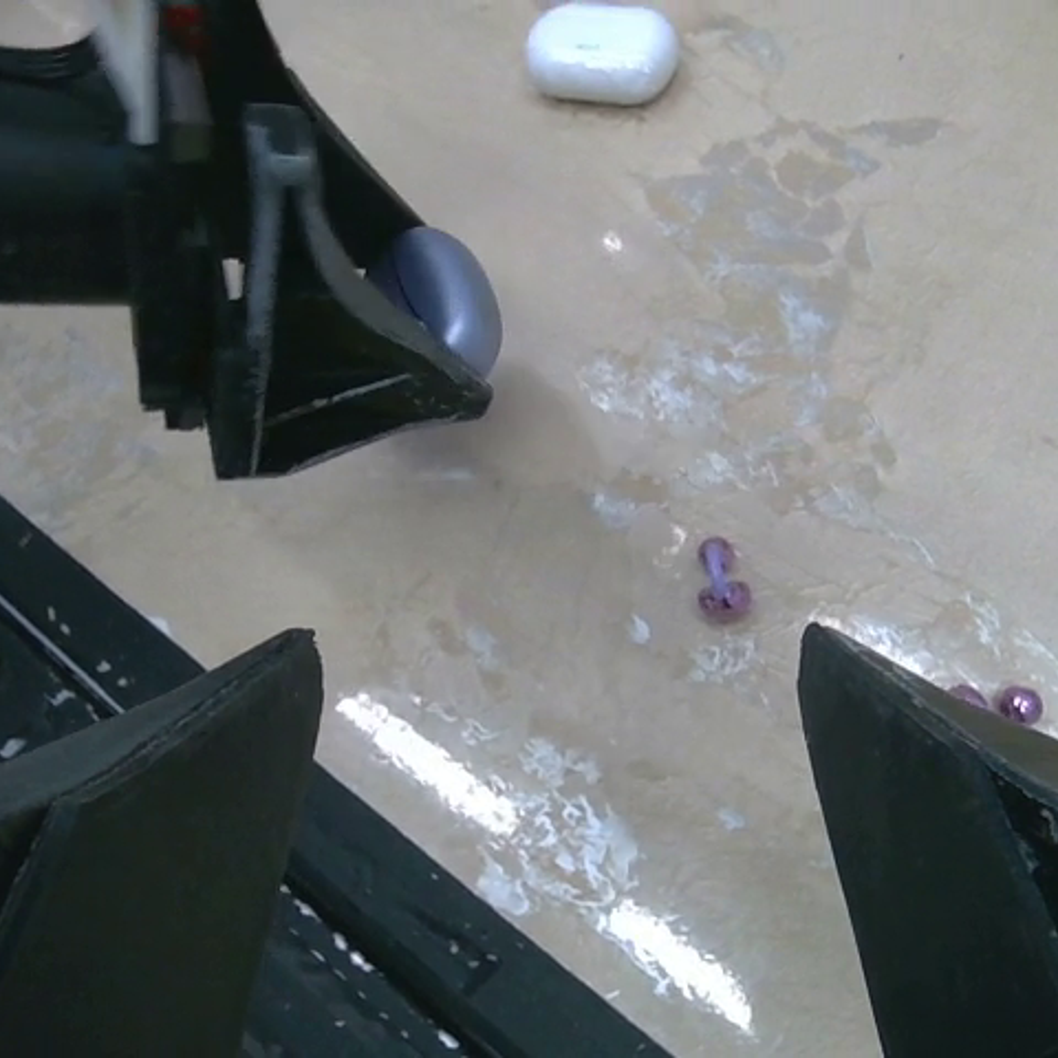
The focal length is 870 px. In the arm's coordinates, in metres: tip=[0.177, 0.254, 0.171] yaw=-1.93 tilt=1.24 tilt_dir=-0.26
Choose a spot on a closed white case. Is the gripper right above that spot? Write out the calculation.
Closed white case: pixel (602, 49)
Where the gripper would land: (689, 749)
Error right in the picture ≈ -0.016 m
Error up in the picture ≈ 0.279 m
Picture right, in the arm's axes = (cos(yaw), sin(yaw)) = (cos(-1.93), sin(-1.93)) = (-0.352, -0.936)
Picture up, in the arm's axes = (-sin(yaw), cos(yaw)) = (0.936, -0.352)
Move = error right × picture right + error up × picture up = -0.016 × (-0.352, -0.936) + 0.279 × (0.936, -0.352) = (0.267, -0.083) m
Target = tip + move = (0.177, 0.254) + (0.267, -0.083) = (0.444, 0.171) m
Distance to move = √(0.267² + (-0.083)²) = 0.280 m
Lined up (within 0.02 m)? 0.280 ≥ 0.02, so no
